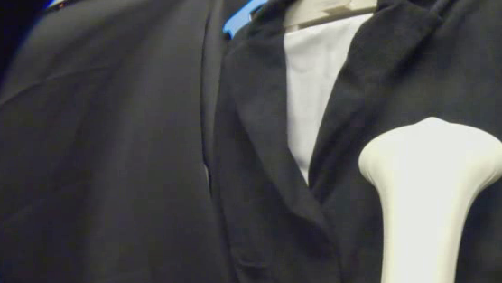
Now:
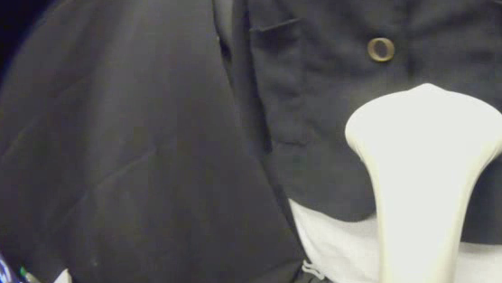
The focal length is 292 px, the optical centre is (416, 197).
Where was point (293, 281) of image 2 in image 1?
out of view
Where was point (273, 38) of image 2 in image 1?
[245, 262]
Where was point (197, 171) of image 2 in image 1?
out of view
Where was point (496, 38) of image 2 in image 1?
out of view
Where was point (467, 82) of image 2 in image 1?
out of view
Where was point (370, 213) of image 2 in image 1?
out of view
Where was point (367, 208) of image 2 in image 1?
out of view
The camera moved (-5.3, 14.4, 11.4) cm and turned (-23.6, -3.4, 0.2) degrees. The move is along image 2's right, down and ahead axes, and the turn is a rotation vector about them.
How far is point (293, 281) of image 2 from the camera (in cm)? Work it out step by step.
In image 1: out of view, so can't triangulate
Estimated depth: about 135.3 cm
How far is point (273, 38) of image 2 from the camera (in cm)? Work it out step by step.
In image 1: (245, 262)
Lens distortion: too large to triangulate
Estimated depth: about 22.4 cm
